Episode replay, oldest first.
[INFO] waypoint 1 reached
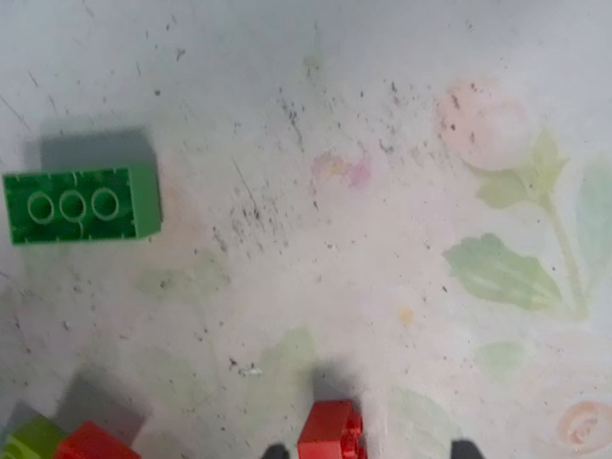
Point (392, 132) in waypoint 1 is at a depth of 21.6 centimetres.
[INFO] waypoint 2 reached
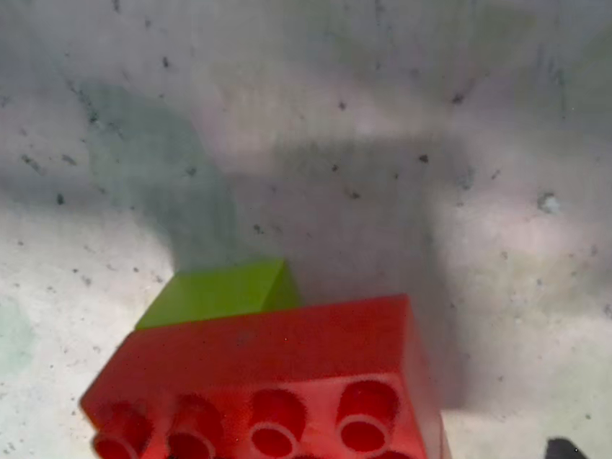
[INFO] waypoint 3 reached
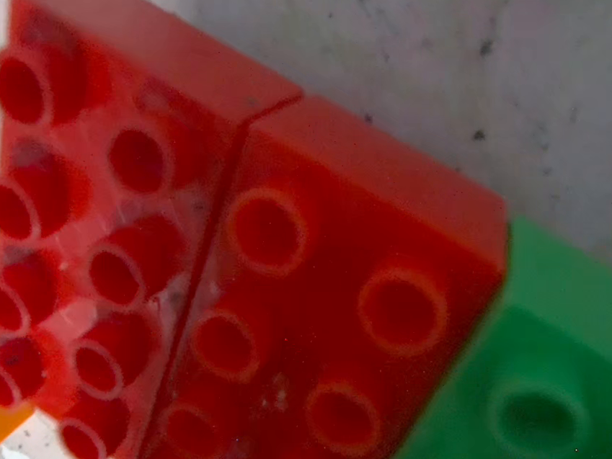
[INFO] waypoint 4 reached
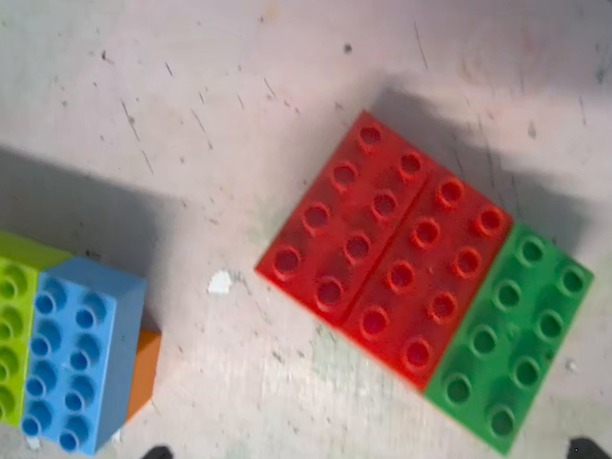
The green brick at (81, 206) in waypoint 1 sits 24.5 centimetres from the camera.
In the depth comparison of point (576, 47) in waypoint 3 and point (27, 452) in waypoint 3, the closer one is point (576, 47) in waypoint 3.
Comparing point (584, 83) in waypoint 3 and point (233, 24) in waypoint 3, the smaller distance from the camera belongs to point (584, 83) in waypoint 3.
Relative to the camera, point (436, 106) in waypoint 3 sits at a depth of 8.2 centimetres.
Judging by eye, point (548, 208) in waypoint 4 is 17.6 centimetres from the camera.
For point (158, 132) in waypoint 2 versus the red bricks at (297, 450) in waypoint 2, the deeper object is point (158, 132) in waypoint 2.
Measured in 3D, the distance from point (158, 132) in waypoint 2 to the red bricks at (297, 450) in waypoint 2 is 7.0 centimetres.
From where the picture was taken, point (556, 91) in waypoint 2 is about 8.7 centimetres away.
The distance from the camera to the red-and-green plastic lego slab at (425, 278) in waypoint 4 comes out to 16.2 centimetres.
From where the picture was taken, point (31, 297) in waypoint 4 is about 20.0 centimetres away.
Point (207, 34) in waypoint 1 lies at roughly 23.0 centimetres from the camera.
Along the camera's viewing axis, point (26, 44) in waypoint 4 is 22.4 centimetres out.
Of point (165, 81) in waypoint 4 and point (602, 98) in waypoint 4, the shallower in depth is point (602, 98) in waypoint 4.
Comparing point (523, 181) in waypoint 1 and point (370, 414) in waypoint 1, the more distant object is point (370, 414) in waypoint 1.
